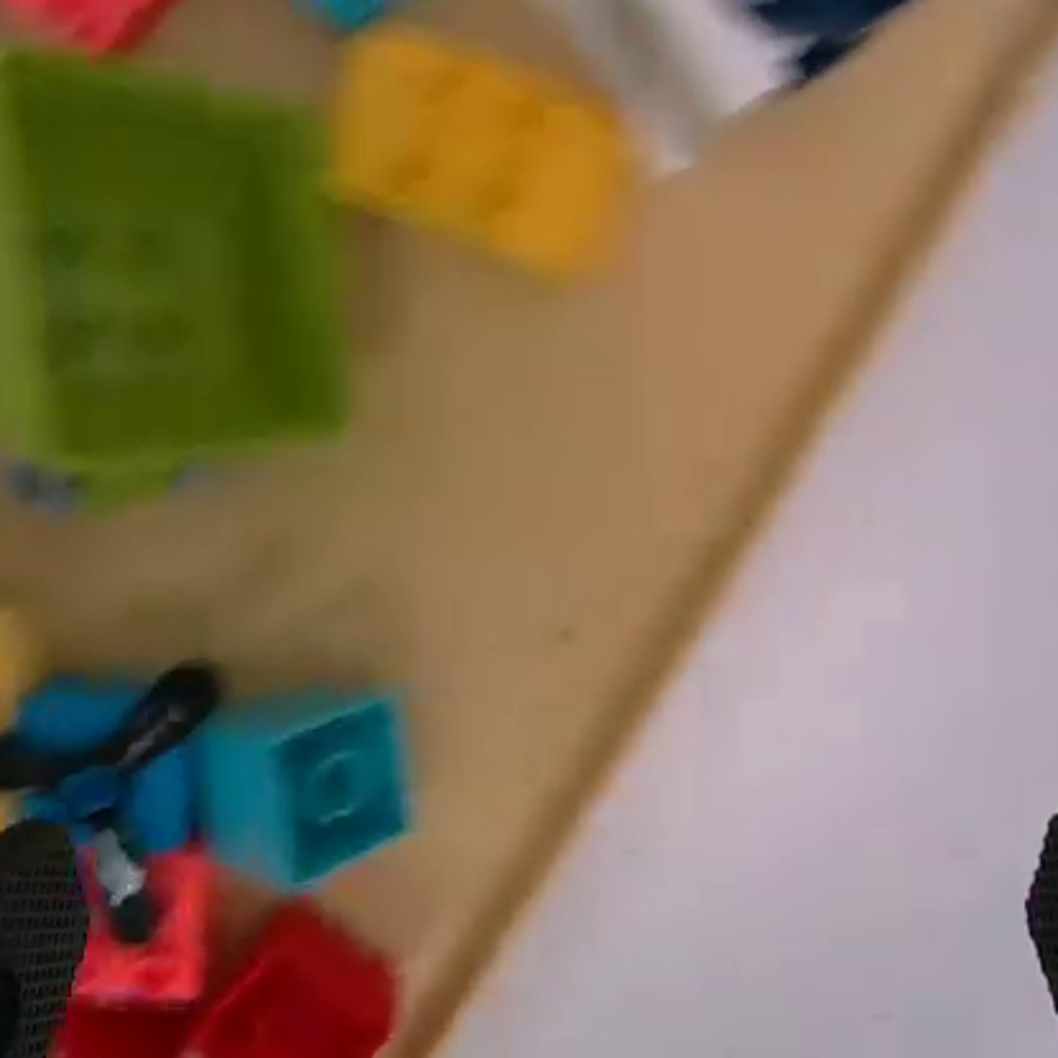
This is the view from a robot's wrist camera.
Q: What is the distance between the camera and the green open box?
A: 7 in
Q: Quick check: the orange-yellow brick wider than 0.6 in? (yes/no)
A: yes
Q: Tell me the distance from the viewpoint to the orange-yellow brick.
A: 7 in
